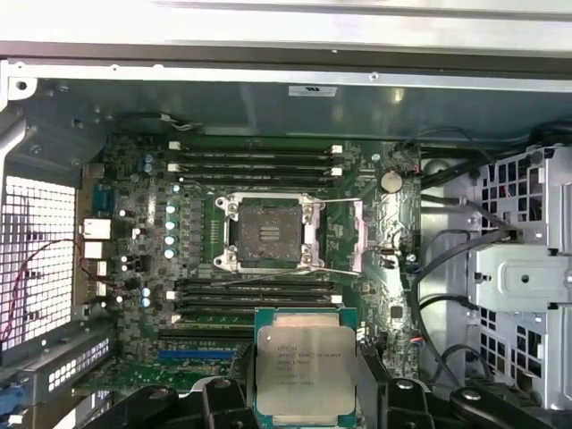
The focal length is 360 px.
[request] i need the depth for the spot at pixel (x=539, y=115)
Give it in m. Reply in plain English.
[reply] The camera sees the spot at pixel (x=539, y=115) at a depth of 0.259 m.
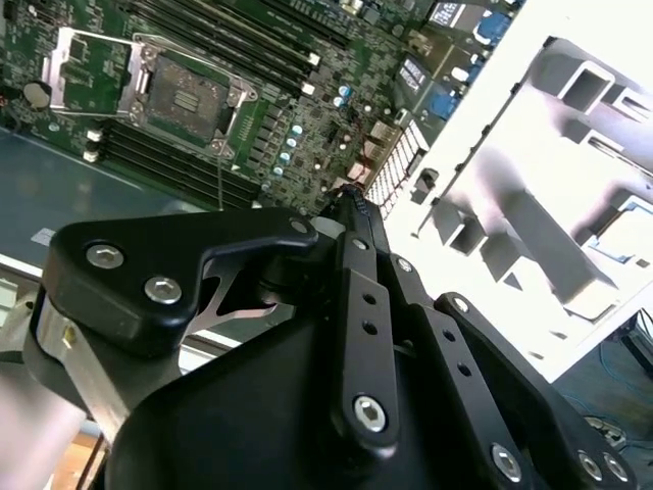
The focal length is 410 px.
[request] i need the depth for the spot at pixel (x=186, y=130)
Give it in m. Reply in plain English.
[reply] The camera sees the spot at pixel (x=186, y=130) at a depth of 0.343 m.
